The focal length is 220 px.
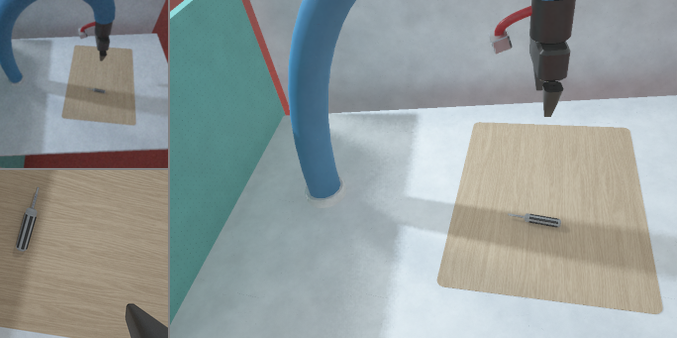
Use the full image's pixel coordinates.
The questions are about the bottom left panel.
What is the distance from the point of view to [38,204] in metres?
0.333

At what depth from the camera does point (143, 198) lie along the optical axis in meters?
0.338

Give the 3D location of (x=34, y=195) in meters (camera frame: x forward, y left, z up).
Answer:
(0.329, 0.076, 0.090)

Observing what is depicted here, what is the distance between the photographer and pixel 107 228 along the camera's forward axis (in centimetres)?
35.0

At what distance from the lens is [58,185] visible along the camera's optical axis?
0.326m

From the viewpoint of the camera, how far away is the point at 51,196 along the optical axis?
33.1 centimetres

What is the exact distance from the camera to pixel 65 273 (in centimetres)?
37.1

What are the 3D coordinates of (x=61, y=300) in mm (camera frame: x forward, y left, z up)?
(387, 41, -84)

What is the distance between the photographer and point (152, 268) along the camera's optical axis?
1.231ft

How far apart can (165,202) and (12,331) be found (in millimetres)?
354

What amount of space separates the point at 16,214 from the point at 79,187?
10.7cm

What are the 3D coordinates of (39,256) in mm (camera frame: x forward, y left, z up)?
(359, 75, -4)

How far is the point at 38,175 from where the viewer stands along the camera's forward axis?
0.321 meters

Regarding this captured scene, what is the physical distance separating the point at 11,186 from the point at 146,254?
0.797ft

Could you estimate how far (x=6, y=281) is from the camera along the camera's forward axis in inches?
14.56
